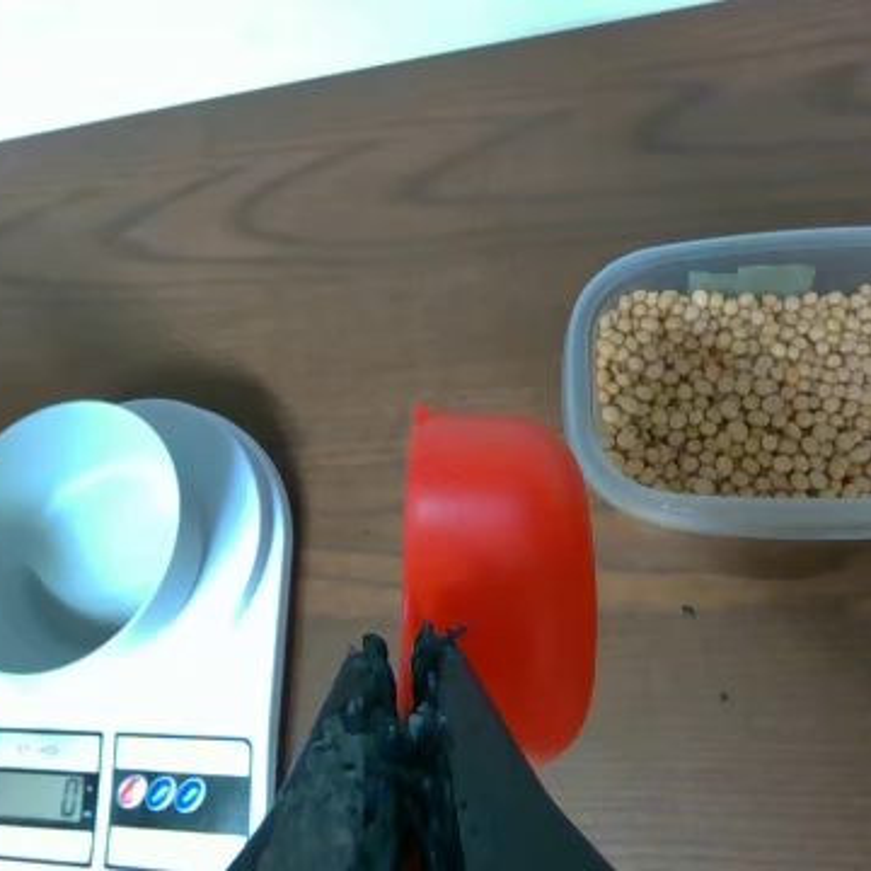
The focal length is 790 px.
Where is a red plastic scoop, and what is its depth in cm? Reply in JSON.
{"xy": [499, 543], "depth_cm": 11.0}
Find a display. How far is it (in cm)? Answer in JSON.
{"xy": [27, 794], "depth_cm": 35.5}
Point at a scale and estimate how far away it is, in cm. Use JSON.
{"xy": [124, 741], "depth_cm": 35.0}
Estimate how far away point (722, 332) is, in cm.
31.8
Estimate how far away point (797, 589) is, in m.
0.323
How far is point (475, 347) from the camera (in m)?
0.405
